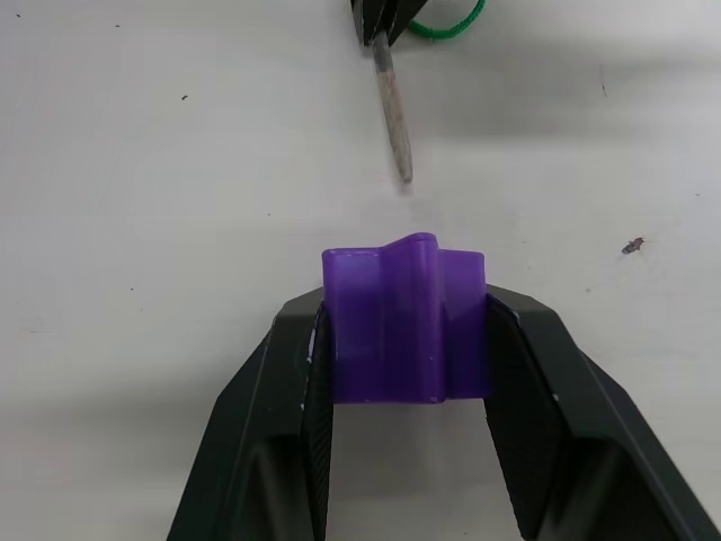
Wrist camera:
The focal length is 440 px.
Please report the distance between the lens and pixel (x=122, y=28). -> About 123 millimeters.
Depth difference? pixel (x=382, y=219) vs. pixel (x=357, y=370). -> By about 32 millimeters.
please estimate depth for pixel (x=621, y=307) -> Estimated at 114 millimeters.
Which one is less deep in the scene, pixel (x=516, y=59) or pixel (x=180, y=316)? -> Closer: pixel (x=180, y=316)
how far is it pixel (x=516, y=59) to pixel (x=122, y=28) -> Straight line: 115 millimeters.
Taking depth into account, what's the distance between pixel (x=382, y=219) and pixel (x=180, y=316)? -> roughly 55 millimeters
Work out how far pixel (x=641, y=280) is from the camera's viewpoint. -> The depth is 117 millimeters.
